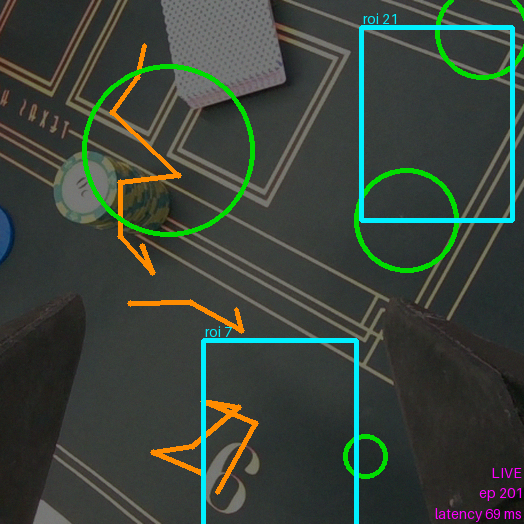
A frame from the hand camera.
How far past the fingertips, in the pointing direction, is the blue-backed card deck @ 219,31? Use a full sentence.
Looking down the gripper's axis, the fingertips are behind the blue-backed card deck @ 219,31 by 8.2 inches.
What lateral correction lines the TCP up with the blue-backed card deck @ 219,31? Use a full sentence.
The arm's lateral step to align the jaws with the blue-backed card deck @ 219,31 is 0.4 inches left.
